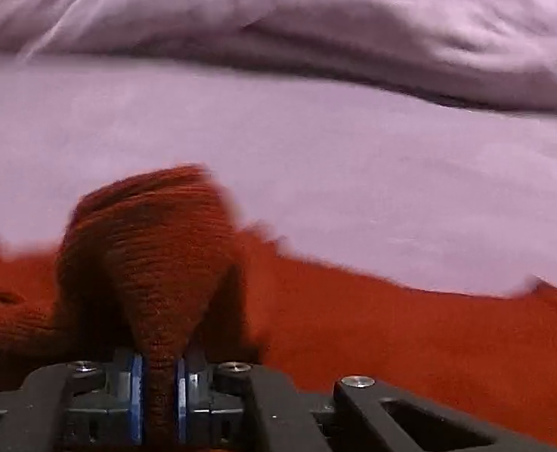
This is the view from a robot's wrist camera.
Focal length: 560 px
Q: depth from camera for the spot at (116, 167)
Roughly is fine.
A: 46 centimetres.
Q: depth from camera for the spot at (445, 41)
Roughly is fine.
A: 67 centimetres.
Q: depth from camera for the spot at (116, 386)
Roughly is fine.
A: 10 centimetres.
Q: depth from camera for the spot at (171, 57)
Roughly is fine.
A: 79 centimetres.
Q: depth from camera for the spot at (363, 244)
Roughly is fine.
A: 38 centimetres.
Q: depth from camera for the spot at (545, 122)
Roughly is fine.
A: 65 centimetres.
